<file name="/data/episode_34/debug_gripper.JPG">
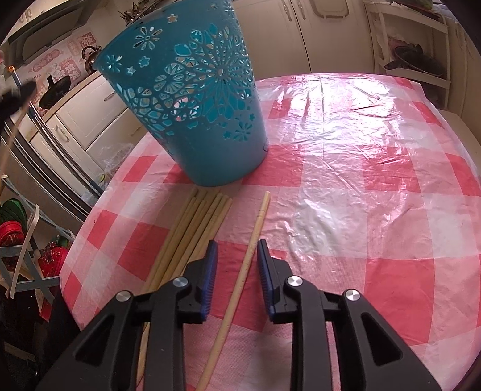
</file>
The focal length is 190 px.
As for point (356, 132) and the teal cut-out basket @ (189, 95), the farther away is point (356, 132).
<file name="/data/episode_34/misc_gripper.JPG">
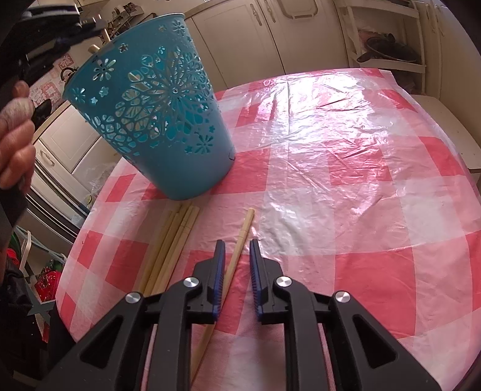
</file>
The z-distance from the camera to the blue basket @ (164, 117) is 12.4 cm.
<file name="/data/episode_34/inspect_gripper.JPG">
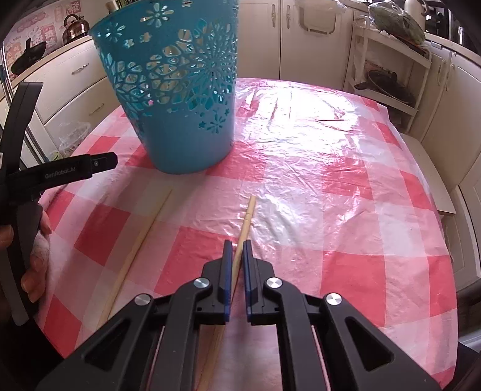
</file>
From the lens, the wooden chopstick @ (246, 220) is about 14.8 cm away.
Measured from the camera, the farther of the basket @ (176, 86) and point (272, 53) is point (272, 53).
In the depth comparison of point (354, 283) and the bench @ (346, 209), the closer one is point (354, 283).
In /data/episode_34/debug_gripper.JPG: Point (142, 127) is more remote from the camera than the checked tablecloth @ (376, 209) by 108.4 cm.
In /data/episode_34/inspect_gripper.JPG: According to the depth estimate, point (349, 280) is 10.9 cm from the camera.
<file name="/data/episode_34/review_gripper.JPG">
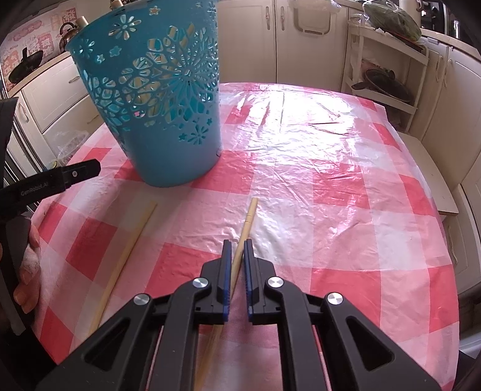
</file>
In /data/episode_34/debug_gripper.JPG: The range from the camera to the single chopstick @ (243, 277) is 12.3 cm.
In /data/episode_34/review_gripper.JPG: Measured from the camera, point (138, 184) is 18.4 cm away.
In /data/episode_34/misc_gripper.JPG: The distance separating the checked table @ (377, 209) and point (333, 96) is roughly 18.1 cm.
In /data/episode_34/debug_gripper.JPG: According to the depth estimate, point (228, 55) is 10.6 cm from the camera.
